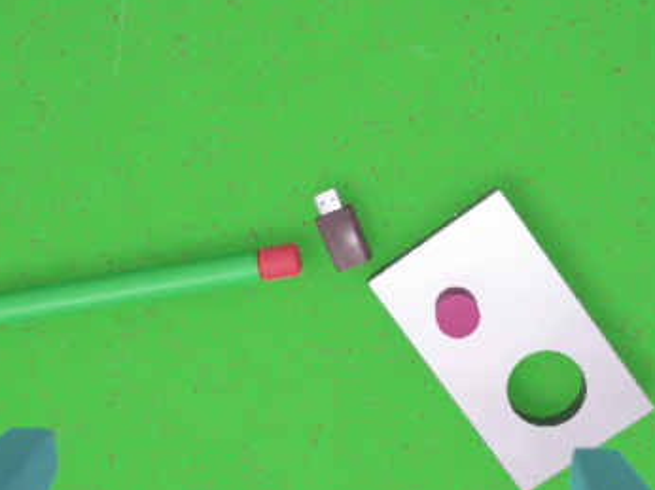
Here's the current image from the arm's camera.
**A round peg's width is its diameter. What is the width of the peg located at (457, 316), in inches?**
0.6 in

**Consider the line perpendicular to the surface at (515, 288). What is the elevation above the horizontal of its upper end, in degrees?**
90°

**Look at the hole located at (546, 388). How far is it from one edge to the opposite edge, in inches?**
1.0 in

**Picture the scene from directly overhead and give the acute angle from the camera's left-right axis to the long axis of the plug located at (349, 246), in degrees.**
67°

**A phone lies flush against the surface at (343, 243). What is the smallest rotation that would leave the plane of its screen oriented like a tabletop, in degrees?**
0°

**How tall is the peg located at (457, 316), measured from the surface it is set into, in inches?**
0.5 in

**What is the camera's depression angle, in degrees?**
80°

